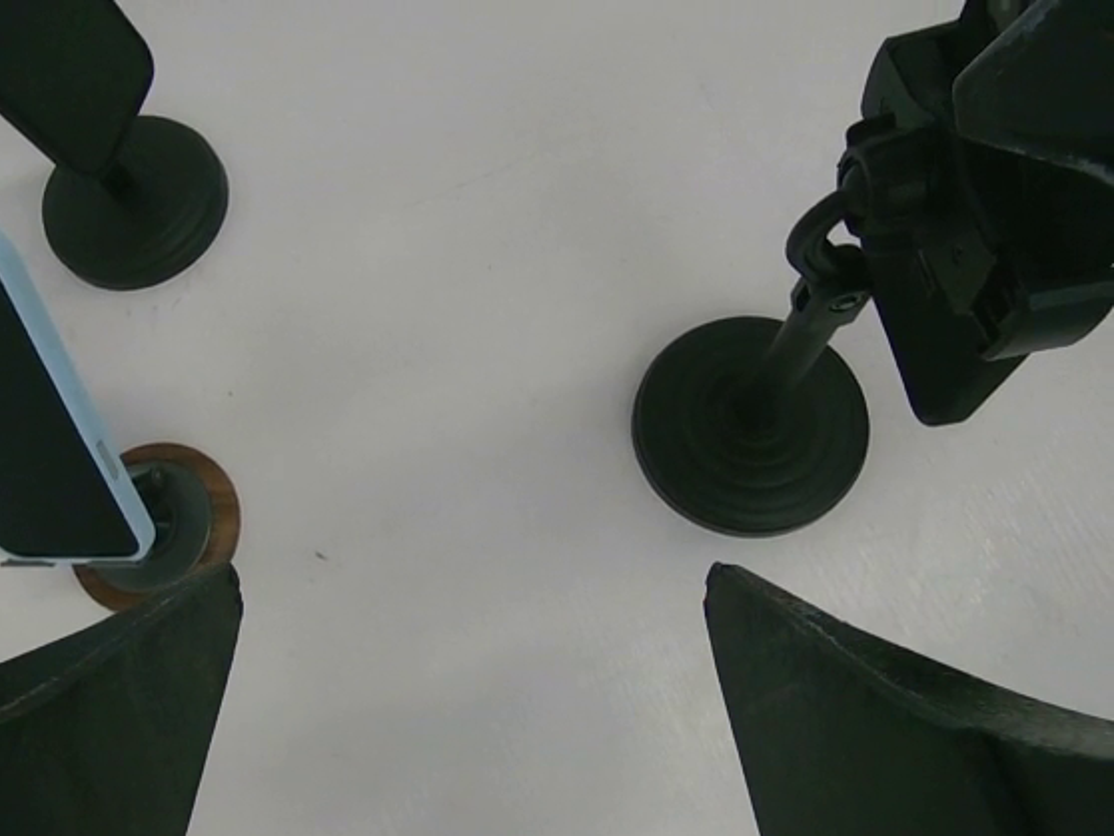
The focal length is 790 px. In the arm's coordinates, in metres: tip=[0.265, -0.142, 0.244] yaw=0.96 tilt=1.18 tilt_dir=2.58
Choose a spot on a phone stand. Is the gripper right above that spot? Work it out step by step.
Phone stand: at (136, 194)
Spot straight below the gripper: (539, 667)
Gap right in the picture ≈ -0.227 m
Gap up in the picture ≈ 0.267 m
Picture right, in the arm's axes = (cos(yaw), sin(yaw)) = (cos(0.96), sin(0.96)) = (0.574, 0.819)
Picture up, in the arm's axes = (-sin(yaw), cos(yaw)) = (-0.819, 0.574)
Move = gap right · picture right + gap up · picture up = -0.227 · (0.574, 0.819) + 0.267 · (-0.819, 0.574) = (-0.349, -0.033) m
New position = tip + move = (0.265, -0.142) + (-0.349, -0.033) = (-0.084, -0.175) m
Distance to move = √((-0.349)² + (-0.033)²) = 0.351 m
Lined up (within 0.02 m)? 0.351 ≥ 0.02, so no
